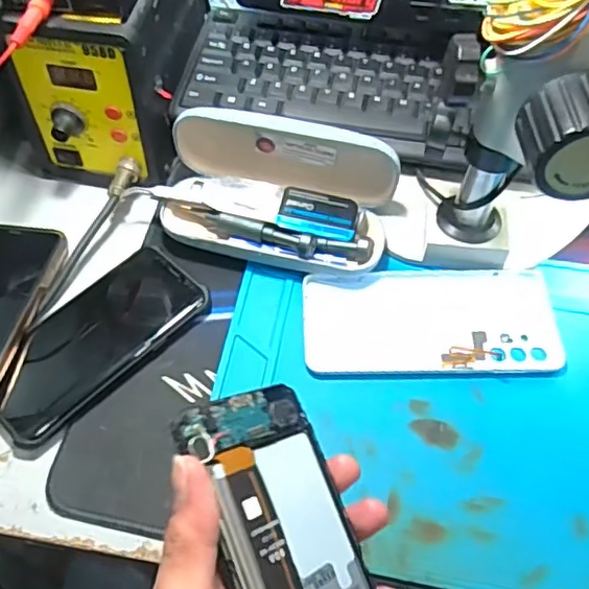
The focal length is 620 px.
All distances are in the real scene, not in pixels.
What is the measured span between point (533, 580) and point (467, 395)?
4.20 inches

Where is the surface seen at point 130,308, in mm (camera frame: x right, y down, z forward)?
(-156, 13, 581)

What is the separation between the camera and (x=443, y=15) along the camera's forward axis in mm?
437

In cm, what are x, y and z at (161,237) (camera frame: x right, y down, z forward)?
(-9.9, -4.2, 45.5)

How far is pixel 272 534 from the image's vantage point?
0.806 ft

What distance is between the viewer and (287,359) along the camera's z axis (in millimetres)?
397

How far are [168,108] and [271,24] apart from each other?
0.12 meters

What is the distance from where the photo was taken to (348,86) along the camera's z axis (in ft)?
1.54

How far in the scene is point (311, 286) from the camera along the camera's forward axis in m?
0.43

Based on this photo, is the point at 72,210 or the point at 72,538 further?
the point at 72,210

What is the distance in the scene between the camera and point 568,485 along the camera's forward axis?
0.36m

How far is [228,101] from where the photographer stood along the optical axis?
0.46 m

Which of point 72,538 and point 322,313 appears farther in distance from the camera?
point 322,313

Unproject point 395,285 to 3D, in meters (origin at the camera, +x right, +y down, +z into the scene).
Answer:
(0.069, -0.006, 0.429)

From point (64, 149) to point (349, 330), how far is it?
25.6cm

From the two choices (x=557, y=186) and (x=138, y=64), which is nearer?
(x=557, y=186)

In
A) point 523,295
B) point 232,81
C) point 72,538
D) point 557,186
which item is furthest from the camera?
point 232,81

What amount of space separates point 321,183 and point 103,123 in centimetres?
16.3

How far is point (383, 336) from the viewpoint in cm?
40.9

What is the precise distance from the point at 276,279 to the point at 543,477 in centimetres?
20.8

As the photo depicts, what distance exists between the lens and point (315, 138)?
0.43 m

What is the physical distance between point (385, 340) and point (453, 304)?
2.13 inches

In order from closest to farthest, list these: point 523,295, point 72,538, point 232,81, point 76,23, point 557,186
1. point 557,186
2. point 72,538
3. point 76,23
4. point 523,295
5. point 232,81
